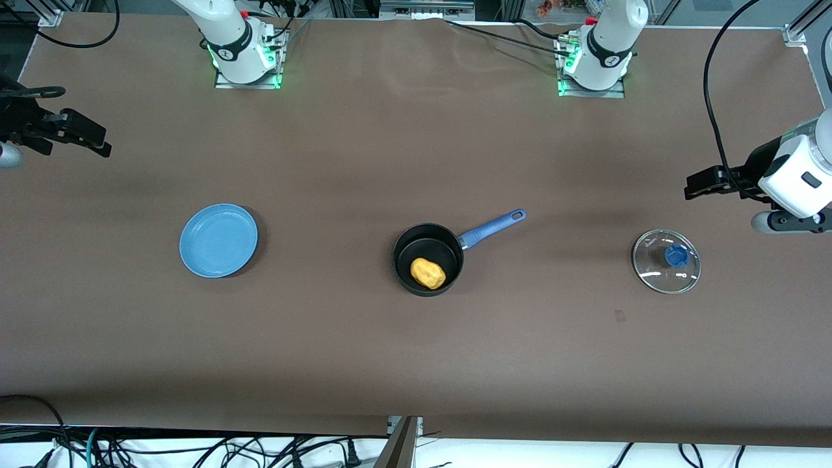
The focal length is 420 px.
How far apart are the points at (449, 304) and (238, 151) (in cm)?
72.4
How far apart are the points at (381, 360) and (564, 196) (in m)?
0.64
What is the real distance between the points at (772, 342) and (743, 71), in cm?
80.6
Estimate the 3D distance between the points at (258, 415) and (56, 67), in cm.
121.4
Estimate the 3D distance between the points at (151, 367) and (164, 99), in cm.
75.9
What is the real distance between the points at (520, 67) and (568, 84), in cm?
15.2
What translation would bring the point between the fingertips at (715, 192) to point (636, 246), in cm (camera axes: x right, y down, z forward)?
8.4, 9.9, 41.0
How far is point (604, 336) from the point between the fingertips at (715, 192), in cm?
46.3
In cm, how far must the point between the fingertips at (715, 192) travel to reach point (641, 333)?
46.4
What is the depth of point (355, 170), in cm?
116.9
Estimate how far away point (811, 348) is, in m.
1.02
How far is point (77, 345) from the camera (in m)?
1.02
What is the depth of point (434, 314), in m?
1.04
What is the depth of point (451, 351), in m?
1.01
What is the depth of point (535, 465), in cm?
94.2
